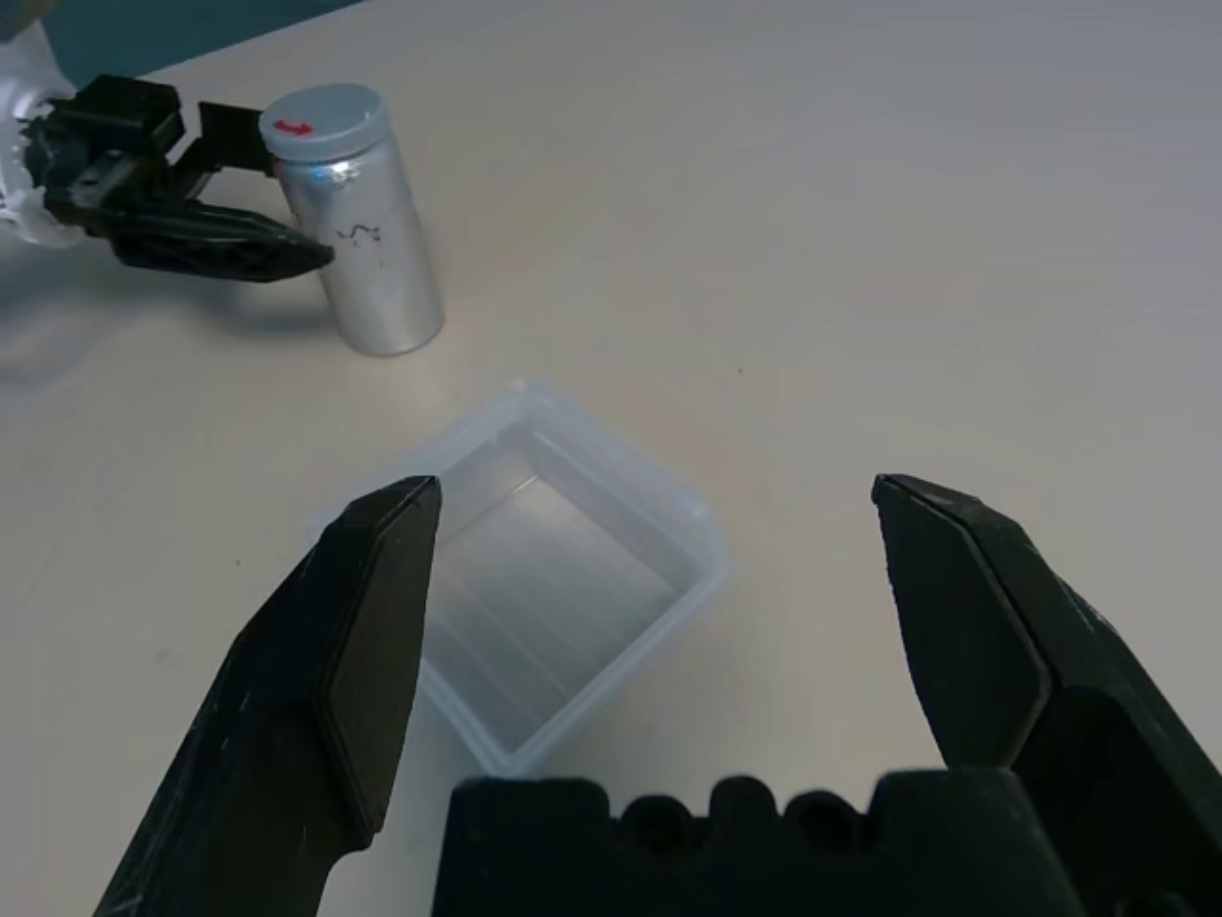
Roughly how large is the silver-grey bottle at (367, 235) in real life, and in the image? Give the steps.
True size ≈ 12.3 cm
Opposite edges: (310, 88), (412, 348)
Size in pixels = sqrt((412 - 310)^2 + (348 - 88)^2) = 279 px
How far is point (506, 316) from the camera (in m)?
0.40
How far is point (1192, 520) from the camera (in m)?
0.28
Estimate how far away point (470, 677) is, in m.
0.26
